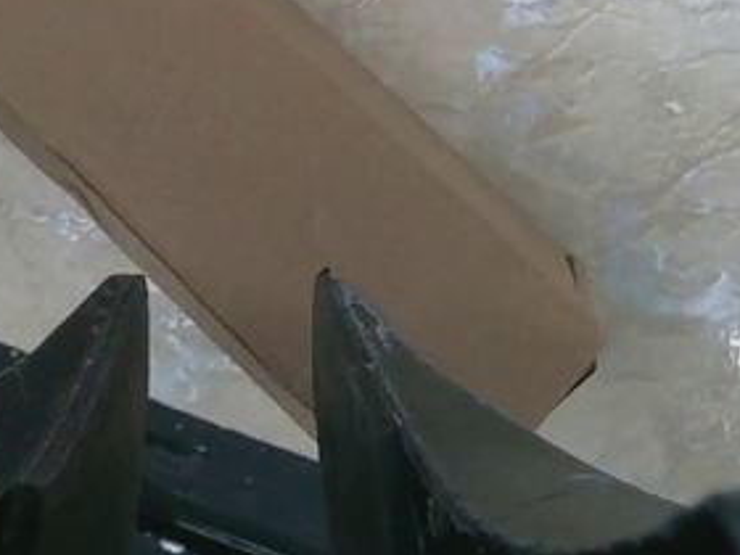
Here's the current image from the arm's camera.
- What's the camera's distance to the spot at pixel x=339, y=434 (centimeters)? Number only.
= 10.8
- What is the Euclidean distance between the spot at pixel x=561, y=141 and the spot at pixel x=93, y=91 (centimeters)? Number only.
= 14.4
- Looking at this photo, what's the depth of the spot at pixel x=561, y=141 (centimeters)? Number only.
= 27.9
